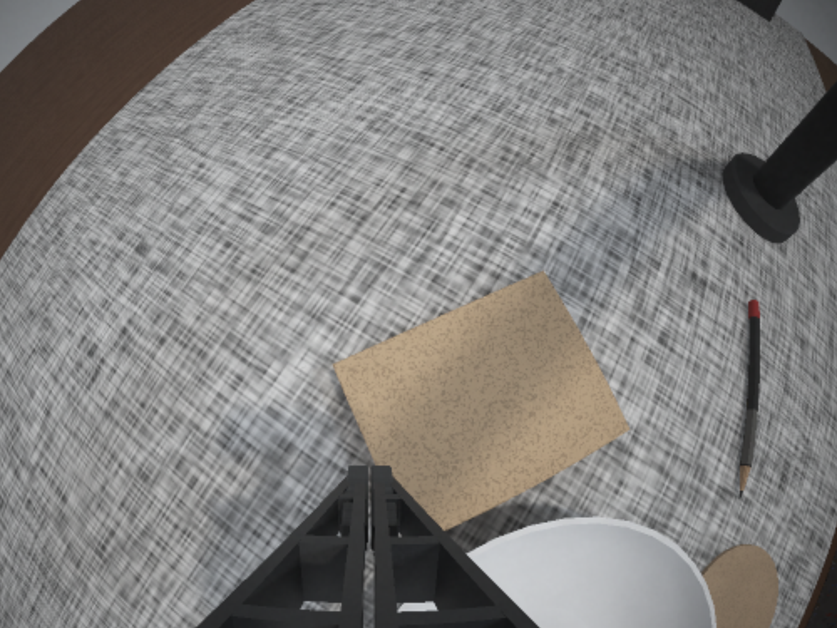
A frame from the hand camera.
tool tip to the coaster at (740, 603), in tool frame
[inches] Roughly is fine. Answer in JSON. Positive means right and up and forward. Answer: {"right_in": 10, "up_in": -5, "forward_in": 1}
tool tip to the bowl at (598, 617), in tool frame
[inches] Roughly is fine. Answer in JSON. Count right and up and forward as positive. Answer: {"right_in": 5, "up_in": -5, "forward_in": 1}
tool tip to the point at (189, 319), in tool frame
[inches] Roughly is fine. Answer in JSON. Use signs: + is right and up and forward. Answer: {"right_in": -5, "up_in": 2, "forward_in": 5}
